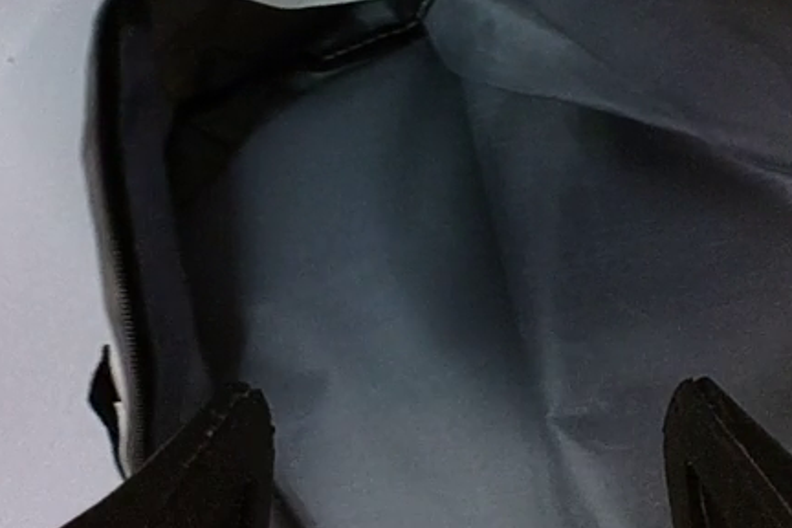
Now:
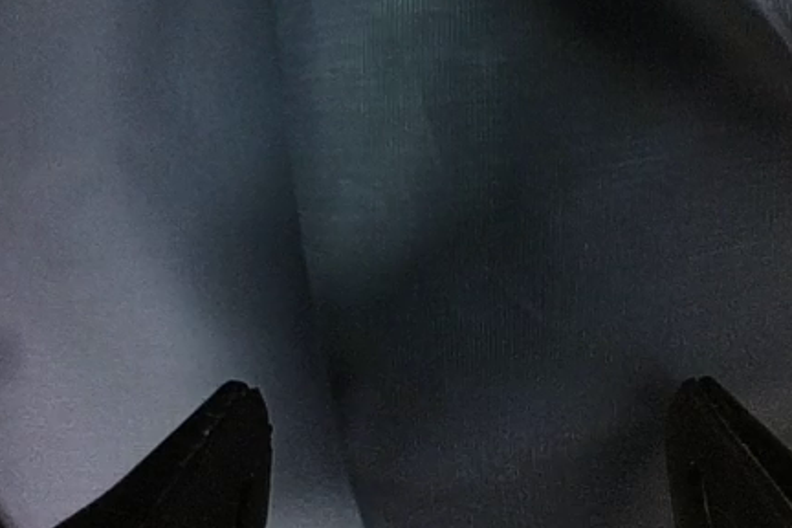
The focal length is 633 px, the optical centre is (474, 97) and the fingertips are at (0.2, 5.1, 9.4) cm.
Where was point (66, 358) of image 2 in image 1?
[366, 382]
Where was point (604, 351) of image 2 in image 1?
[685, 332]
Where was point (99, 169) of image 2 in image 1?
[375, 269]
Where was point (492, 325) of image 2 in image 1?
[619, 329]
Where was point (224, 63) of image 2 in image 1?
[450, 200]
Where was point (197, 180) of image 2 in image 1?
[446, 272]
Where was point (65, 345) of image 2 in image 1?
[364, 375]
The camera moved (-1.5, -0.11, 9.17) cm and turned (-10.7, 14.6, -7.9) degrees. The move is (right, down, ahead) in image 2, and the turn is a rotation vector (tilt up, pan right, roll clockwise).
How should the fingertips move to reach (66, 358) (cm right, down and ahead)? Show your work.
Same point in image 1: (366, 382)
Lens distortion: too large to triangulate
Depth ~ 10.1 cm
Right of the camera ~ -8.2 cm
Down from the camera ~ 5.2 cm
Offset = (right, down, depth) - fingertips = (-8.2, 5.2, 10.1) - (0.2, 5.1, 9.4) = (-8.4, 0.1, 0.7) cm
Is that point where the fingertips would close? no
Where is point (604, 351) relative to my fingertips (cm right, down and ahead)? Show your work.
Same point in image 1: (685, 332)
Lens distortion: too large to triangulate
Depth ~ 10.0 cm
Right of the camera ~ 2.2 cm
Down from the camera ~ 4.3 cm
Offset = (right, down, depth) - fingertips = (2.2, 4.3, 10.0) - (0.2, 5.1, 9.4) = (2.0, -0.8, 0.6) cm
Is that point where the fingertips would close? maybe
